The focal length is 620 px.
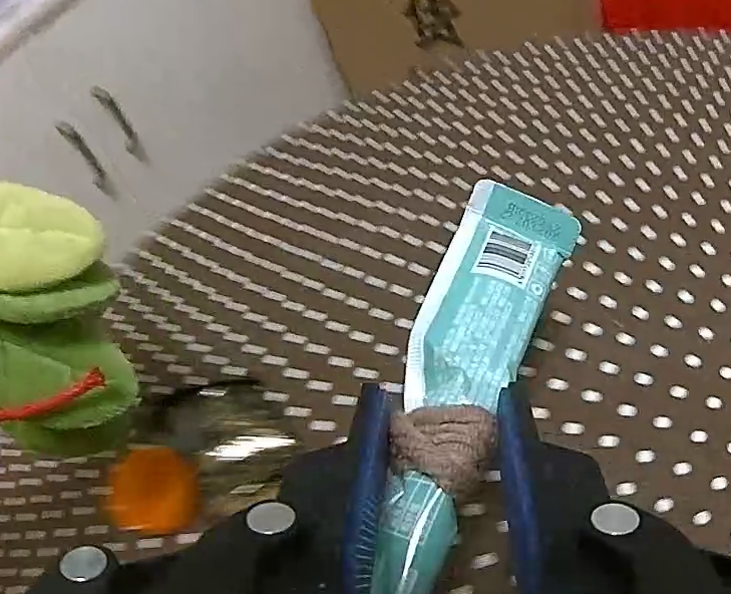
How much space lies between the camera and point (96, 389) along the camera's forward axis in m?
0.125

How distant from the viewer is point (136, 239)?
820 millimetres

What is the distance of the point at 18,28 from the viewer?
23.56 inches

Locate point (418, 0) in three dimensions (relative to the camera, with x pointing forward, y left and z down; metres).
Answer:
(0.922, -0.078, -0.481)

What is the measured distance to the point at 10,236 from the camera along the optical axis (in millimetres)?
125

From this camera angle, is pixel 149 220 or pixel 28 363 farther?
pixel 149 220

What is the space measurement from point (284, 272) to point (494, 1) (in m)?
0.796

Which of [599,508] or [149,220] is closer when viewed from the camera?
[599,508]

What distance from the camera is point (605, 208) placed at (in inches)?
8.42

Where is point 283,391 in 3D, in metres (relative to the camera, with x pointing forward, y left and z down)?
(0.210, 0.029, 0.033)

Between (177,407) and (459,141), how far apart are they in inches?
6.47

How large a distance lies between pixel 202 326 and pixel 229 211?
0.071m

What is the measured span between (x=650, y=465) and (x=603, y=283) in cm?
6.7

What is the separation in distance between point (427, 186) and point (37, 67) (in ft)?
2.015

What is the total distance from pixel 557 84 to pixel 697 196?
102 mm

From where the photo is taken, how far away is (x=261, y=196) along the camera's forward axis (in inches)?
11.50

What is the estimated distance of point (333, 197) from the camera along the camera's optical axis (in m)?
0.272

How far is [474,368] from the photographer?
0.129 meters

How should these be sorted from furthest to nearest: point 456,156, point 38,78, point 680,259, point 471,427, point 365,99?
point 38,78
point 365,99
point 456,156
point 680,259
point 471,427

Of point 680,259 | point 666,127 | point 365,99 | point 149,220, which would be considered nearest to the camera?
point 680,259

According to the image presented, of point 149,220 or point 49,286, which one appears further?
point 149,220

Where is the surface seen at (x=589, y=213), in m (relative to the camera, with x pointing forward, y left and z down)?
(0.216, -0.082, -0.031)

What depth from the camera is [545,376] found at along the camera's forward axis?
0.180 metres
